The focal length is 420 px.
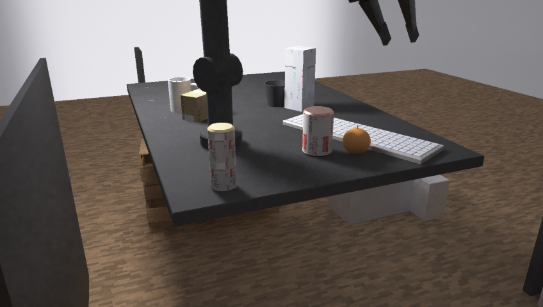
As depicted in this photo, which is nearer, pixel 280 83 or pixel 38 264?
pixel 38 264

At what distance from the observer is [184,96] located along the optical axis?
1.283 metres

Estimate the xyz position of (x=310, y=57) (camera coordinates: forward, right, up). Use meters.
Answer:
(1.358, 0.124, 0.306)

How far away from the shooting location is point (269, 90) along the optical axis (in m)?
1.424

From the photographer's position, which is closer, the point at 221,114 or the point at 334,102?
the point at 221,114

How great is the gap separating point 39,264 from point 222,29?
69.3cm

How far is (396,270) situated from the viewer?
81.06 inches

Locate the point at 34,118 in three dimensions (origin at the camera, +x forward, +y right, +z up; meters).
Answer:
(1.200, -0.670, 0.099)

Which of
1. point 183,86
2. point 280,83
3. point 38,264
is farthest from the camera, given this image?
point 280,83

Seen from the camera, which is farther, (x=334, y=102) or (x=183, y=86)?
(x=334, y=102)

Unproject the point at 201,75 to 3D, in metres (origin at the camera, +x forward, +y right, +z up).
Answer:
(1.027, -0.170, 0.188)

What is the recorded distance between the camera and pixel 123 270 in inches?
81.30

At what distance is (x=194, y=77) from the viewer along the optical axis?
3.425 feet

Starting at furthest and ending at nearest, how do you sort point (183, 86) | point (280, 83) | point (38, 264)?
point (280, 83) > point (183, 86) > point (38, 264)

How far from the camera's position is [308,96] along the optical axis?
1403 mm

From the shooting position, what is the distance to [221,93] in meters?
1.041

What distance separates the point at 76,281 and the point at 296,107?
1.030 meters

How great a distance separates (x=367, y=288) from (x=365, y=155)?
1.100 metres

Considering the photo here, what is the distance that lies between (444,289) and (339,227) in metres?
0.659

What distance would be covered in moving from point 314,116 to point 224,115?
229 mm

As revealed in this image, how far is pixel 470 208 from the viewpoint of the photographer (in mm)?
2626

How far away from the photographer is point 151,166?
211.6cm

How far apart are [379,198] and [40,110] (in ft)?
5.917
